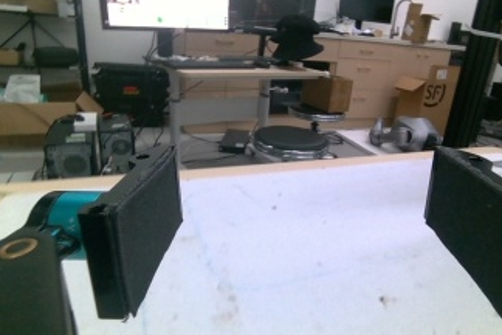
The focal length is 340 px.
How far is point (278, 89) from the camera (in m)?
2.305
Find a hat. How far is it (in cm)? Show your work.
Location: (296, 28)
Edge pixels: (290, 16), (299, 59)
Span in pixels = √((299 − 290)² + (59 − 16)²) = 44 px
True span ≈ 21.2 cm
Depth = focal length × true span ÷ span in pixels = 340 × 21.2 ÷ 44 = 163.8 cm
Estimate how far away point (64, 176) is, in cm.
135.0
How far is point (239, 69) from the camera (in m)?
1.621
